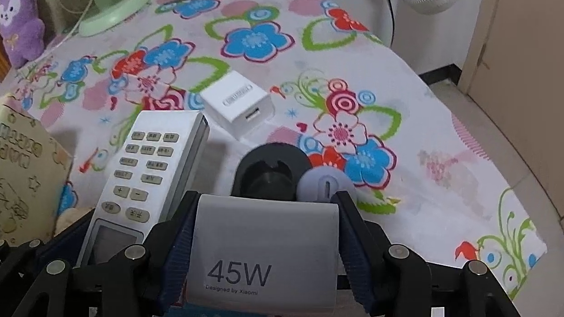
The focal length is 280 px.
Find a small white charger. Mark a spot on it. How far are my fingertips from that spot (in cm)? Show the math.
Where the fingertips would meet: at (268, 203), depth ≈ 12.9 cm
Small white charger: at (237, 105), depth ≈ 20.7 cm
Ahead = object depth - fingertip depth = 20.7 - 12.9 = 7.8 cm
Right of the fingertips ≈ -2.3 cm
Down from the fingertips ≈ -5.2 cm
Total distance = √(ahead² + right² + down²) = √(7.8² + (-2.3)² + (-5.2)²) = 9.7 cm
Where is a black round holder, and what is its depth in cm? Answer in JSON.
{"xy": [270, 173], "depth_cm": 18.3}
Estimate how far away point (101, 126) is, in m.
0.256
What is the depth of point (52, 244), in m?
0.095
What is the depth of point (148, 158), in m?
0.137
